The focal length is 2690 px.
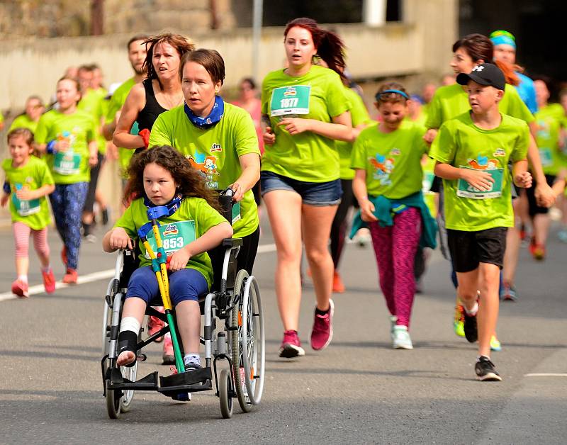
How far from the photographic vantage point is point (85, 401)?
14.2 metres

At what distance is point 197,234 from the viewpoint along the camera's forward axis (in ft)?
44.0

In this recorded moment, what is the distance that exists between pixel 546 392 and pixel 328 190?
3.38 meters

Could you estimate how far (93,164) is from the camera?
1027 inches

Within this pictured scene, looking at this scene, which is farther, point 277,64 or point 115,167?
point 277,64

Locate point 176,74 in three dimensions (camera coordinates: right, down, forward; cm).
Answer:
(-66, -91, 1652)

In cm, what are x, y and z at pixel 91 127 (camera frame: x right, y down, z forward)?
(-191, -95, 2670)

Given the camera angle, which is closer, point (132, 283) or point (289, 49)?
point (132, 283)

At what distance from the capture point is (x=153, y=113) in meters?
16.7

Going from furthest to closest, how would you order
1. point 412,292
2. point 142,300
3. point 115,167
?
point 115,167
point 412,292
point 142,300

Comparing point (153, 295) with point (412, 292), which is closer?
point (153, 295)

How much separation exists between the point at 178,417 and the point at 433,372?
10.9ft

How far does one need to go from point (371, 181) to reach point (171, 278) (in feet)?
21.3

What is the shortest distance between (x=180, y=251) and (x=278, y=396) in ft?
6.11

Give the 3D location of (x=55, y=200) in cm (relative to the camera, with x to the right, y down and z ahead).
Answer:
(-217, -21, 2555)

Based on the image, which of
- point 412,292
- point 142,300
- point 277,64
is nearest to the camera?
point 142,300

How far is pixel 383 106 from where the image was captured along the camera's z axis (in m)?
19.2

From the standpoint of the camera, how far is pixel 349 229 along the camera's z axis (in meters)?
36.1

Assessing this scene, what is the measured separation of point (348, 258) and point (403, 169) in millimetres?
11512

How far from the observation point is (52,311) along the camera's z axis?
21406 mm

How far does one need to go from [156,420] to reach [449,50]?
56.3 meters

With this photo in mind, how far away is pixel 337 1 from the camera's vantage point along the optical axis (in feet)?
255

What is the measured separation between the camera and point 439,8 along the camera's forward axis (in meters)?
67.2
